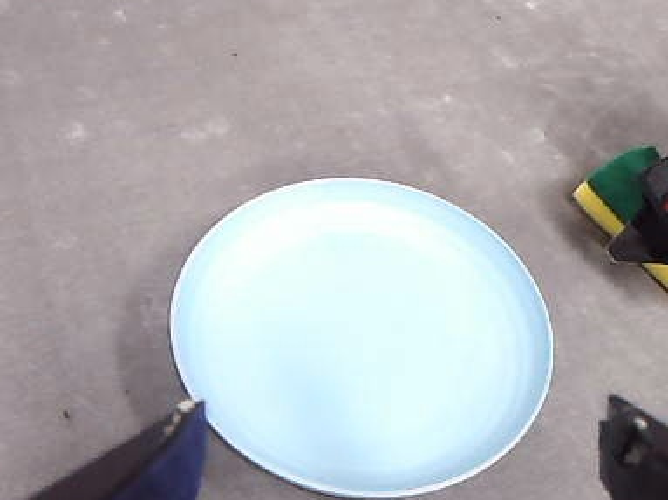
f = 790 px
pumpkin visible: no
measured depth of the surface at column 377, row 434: 39 centimeters
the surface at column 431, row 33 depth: 63 centimeters
